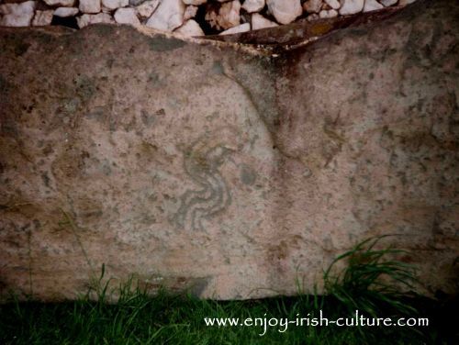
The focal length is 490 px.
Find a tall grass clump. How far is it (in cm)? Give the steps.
Position in the image: (372, 280)
Opposite edges: (325, 271), (414, 287)
Size in the image = sqrt((414 - 325)**2 + (287 - 271)**2) = 90 px
Physical size ~ 34.0 cm
Depth = focal length * physical size / size in the image = 490 * 34.0 / 90 = 185.1 cm
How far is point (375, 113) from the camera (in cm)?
174.1
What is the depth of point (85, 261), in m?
1.88
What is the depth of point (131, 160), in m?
1.82
